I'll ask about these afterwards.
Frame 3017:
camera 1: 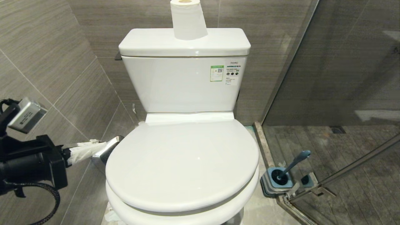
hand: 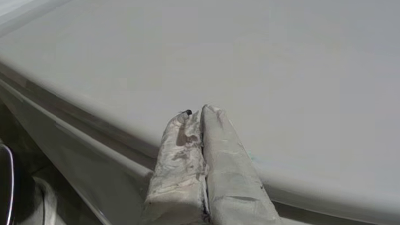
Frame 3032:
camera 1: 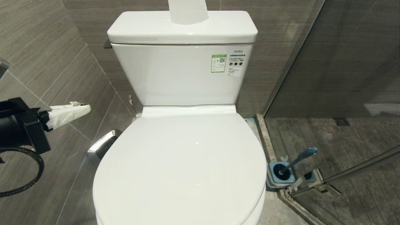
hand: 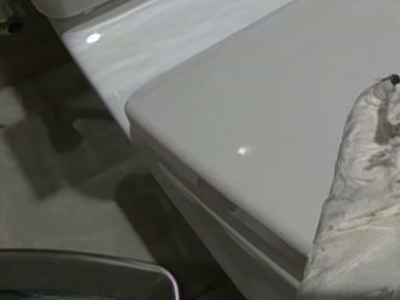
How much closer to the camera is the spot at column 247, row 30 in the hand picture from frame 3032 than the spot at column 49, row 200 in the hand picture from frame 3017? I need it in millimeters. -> 291
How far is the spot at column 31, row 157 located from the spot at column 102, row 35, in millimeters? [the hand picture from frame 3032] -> 489
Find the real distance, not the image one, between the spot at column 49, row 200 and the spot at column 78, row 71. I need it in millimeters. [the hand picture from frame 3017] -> 548
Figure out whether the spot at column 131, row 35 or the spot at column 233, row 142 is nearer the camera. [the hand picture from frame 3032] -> spot at column 233, row 142
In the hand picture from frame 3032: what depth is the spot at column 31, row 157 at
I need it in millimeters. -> 918
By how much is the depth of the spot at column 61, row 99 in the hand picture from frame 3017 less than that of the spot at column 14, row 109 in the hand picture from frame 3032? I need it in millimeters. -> 697
